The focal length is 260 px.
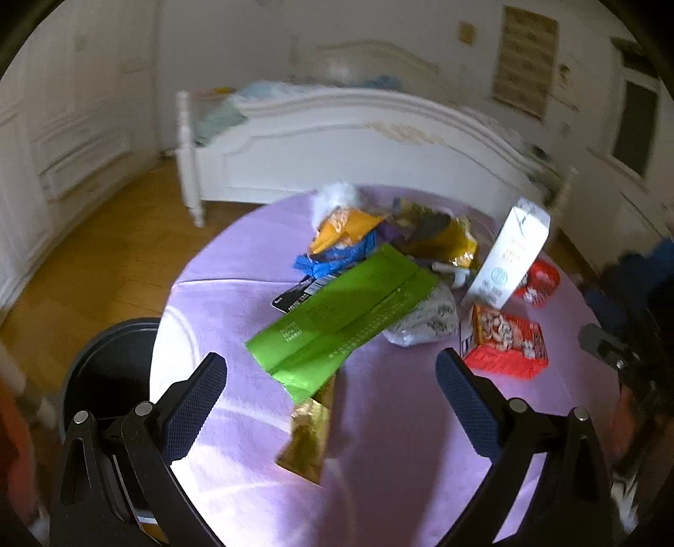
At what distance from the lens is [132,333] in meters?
0.289

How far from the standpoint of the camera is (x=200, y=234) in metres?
1.185

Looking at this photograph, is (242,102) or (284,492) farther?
(242,102)

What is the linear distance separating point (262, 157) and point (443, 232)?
0.989 meters

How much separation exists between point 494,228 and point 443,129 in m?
0.713

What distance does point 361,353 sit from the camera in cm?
19.4

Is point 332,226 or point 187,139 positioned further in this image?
point 187,139

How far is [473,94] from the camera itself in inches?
80.76

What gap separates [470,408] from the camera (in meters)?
0.075

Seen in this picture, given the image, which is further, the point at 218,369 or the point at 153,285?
the point at 153,285

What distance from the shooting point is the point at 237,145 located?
37.59 inches

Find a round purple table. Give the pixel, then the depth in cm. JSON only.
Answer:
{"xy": [392, 455], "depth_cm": 14.2}

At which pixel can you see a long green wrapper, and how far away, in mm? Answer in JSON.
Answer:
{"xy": [341, 320], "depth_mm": 193}

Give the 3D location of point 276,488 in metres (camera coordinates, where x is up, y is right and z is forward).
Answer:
(-0.125, -0.033, 0.117)

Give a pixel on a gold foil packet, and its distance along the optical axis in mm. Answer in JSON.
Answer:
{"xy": [310, 438], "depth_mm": 141}

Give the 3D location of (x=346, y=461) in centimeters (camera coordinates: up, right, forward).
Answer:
(-11.5, 0.9, 13.6)

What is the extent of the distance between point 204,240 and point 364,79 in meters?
2.472

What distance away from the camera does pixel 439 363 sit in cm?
10.4

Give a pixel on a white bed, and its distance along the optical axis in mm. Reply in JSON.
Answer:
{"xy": [358, 143], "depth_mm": 932}

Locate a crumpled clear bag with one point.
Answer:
(426,324)

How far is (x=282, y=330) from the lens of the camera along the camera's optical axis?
0.186 m

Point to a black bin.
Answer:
(110, 366)

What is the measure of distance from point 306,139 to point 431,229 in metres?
0.883
